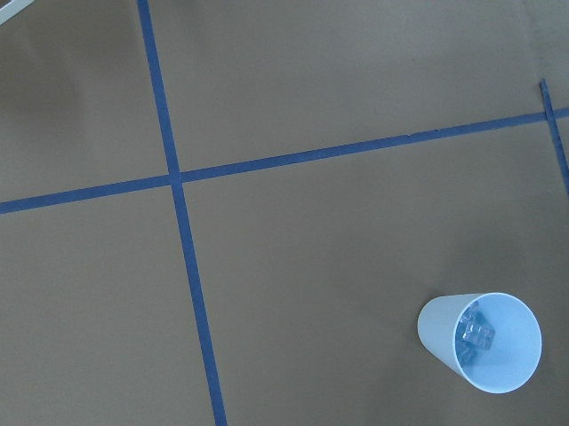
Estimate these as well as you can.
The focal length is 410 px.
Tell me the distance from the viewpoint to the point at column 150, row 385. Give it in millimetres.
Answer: around 362 millimetres
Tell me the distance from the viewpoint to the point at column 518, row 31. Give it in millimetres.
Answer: around 451 millimetres
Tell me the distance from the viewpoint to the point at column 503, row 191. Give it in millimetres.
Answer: around 429 millimetres
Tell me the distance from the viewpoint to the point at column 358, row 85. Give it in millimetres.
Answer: around 417 millimetres
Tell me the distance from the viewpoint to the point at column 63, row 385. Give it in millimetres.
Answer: around 352 millimetres
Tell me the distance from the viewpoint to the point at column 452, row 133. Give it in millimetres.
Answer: around 427 millimetres
